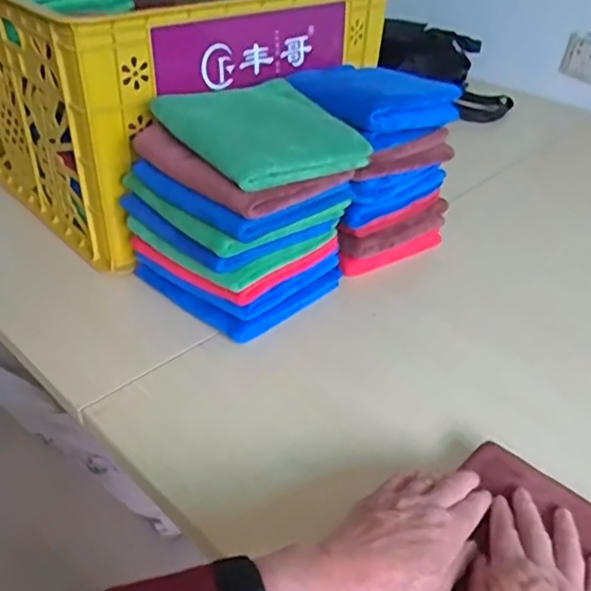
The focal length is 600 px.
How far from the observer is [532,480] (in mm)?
480

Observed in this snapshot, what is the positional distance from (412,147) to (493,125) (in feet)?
2.212

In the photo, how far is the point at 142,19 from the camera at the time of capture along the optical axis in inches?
24.63

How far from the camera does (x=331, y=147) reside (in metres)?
0.584

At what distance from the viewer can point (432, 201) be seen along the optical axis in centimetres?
81.0

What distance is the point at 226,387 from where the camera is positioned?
0.656 m

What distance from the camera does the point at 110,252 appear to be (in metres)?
0.740

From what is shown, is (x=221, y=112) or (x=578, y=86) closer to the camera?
(x=221, y=112)

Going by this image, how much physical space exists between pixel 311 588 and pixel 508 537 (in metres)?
0.157

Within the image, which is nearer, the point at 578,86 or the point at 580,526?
the point at 580,526

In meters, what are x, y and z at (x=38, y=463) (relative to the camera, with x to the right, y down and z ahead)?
(-0.737, 0.481, 1.734)

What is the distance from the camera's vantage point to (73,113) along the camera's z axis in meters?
0.649

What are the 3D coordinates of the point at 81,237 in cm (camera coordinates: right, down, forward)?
(-27.5, -7.5, 77.6)

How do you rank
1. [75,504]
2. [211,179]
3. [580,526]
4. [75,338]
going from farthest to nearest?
[75,504], [75,338], [211,179], [580,526]

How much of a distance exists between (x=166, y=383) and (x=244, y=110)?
293 mm

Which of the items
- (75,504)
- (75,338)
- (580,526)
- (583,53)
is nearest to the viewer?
(580,526)

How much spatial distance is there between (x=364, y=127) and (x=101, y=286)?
386mm

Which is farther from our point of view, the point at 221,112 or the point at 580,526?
the point at 221,112

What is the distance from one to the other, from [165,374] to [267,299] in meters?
0.132

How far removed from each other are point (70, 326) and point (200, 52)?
1.264ft

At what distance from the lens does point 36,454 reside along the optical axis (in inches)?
67.87

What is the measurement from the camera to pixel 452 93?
71.3 cm

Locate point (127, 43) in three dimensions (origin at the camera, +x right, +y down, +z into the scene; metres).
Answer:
(-0.171, -0.257, 0.616)
